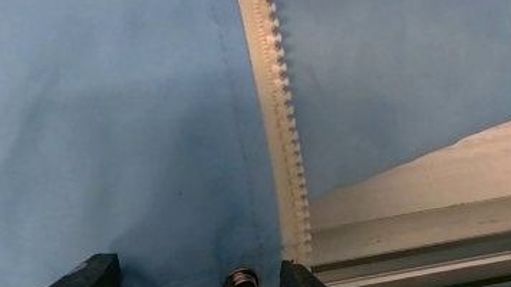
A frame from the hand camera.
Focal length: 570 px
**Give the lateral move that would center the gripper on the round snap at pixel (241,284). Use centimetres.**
1.3 centimetres to the right

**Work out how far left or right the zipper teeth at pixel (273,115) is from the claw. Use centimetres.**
2.0 centimetres to the right

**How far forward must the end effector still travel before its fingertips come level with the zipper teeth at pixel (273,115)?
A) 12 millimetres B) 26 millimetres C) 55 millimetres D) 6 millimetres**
B

